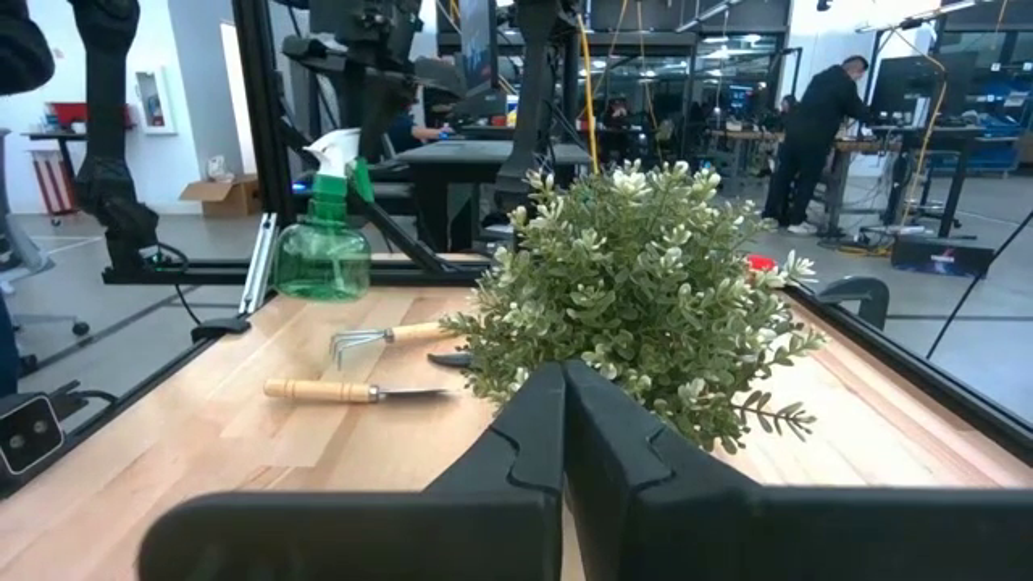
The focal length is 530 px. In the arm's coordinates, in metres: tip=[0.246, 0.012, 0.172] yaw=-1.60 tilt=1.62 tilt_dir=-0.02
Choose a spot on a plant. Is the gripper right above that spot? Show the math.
Plant: pixel (625, 289)
Spot straight below the gripper: below the picture
Error right in the picture ≈ 0.042 m
Error up in the picture ≈ 0.135 m
Picture right, in the arm's axes = (cos(yaw), sin(yaw)) = (cos(-1.60), sin(-1.60)) = (-0.029, -1.000)
Picture up, in the arm's axes = (-sin(yaw), cos(yaw)) = (1.000, -0.029)
Move = error right × picture right + error up × picture up = 0.042 × (-0.029, -1.000) + 0.135 × (1.000, -0.029) = (0.134, -0.046) m
New position = tip + move = (0.246, 0.012) + (0.134, -0.046) = (0.380, -0.034) m
Distance to move = √(0.134² + (-0.046)²) = 0.142 m
Lined up (within 0.02 m)? 0.142 ≥ 0.02, so no
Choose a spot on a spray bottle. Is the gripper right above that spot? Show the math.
Spray bottle: pixel (325, 257)
Spot straight below the gripper: below the picture
Error right in the picture ≈ -0.181 m
Error up in the picture ≈ 0.361 m
Picture right, in the arm's axes = (cos(yaw), sin(yaw)) = (cos(-1.60), sin(-1.60)) = (-0.029, -1.000)
Picture up, in the arm's axes = (-sin(yaw), cos(yaw)) = (1.000, -0.029)
Move = error right × picture right + error up × picture up = -0.181 × (-0.029, -1.000) + 0.361 × (1.000, -0.029) = (0.366, 0.171) m
New position = tip + move = (0.246, 0.012) + (0.366, 0.171) = (0.612, 0.183) m
Distance to move = √(0.366² + 0.171²) = 0.404 m
Lined up (within 0.02 m)? 0.404 ≥ 0.02, so no
